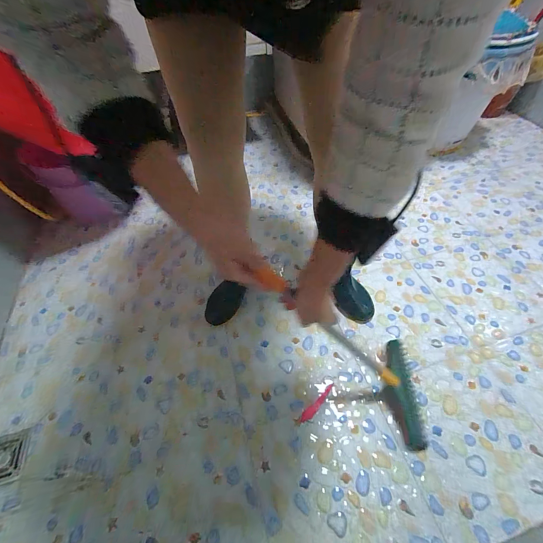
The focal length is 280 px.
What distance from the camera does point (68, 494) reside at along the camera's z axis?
0.587 meters

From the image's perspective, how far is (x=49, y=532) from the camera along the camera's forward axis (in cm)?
55.5

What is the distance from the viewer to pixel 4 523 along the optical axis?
56.3 cm

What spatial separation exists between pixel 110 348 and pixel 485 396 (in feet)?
3.104

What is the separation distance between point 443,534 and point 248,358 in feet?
1.639

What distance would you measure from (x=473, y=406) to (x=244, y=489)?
0.533 metres

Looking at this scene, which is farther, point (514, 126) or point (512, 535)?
point (514, 126)

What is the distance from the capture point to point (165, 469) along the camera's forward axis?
0.598 meters

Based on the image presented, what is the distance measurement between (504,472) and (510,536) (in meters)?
0.097

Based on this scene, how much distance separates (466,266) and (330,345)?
0.518m

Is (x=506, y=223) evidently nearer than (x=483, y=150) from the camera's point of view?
Yes

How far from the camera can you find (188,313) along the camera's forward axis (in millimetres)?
822

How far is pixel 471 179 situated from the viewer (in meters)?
1.153

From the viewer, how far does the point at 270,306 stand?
2.686ft

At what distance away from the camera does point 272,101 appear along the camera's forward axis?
133.3cm

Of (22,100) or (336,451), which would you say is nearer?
(336,451)

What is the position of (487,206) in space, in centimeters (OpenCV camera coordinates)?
(81.2, -24.5, 102.5)

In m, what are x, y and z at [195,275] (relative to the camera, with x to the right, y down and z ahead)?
(-0.246, 0.014, 0.895)

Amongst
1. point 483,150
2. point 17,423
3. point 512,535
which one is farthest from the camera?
point 483,150

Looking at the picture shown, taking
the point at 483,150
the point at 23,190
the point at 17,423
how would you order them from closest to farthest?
the point at 17,423
the point at 23,190
the point at 483,150

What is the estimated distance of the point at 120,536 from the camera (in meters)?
0.544

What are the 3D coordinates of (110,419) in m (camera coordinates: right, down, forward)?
(-0.379, 0.347, 0.665)

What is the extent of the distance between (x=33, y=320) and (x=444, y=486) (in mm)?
1104
